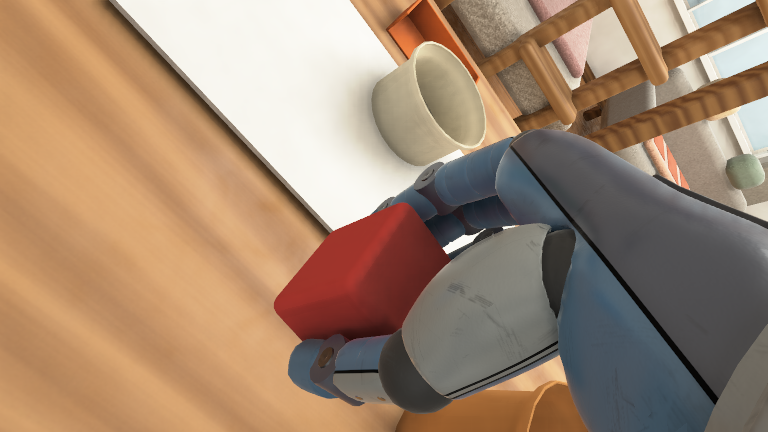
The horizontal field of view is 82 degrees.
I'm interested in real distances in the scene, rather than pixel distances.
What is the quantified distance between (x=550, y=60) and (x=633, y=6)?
1.036 ft

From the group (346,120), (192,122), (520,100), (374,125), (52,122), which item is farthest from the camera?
(520,100)

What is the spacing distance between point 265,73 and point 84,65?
0.12 m

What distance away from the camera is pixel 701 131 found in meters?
3.33

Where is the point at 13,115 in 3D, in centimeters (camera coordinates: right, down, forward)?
(-19.4, -5.3, 23.3)

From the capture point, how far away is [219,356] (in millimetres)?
271

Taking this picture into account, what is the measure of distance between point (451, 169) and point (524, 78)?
66.94 inches

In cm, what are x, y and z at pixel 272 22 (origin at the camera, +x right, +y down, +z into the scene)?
(-9.2, -16.0, 36.9)

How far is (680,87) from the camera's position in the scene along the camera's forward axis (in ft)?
10.46

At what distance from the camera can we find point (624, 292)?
62mm

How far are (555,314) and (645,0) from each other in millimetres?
4215

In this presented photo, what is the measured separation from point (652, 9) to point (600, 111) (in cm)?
84.4

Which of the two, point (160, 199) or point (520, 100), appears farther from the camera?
point (520, 100)

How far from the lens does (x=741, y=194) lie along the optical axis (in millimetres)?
3570

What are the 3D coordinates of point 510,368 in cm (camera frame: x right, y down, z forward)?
(2.3, 2.8, 8.2)

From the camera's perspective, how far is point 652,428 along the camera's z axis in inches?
2.19

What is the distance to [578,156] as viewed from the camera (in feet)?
0.30

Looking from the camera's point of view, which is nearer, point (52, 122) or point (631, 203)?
point (631, 203)

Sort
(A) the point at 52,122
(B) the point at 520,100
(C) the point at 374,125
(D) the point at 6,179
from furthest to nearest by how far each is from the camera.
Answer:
(B) the point at 520,100, (C) the point at 374,125, (A) the point at 52,122, (D) the point at 6,179

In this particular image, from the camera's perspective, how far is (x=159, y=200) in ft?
0.90

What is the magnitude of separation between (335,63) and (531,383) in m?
0.40

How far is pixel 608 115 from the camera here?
3158 mm
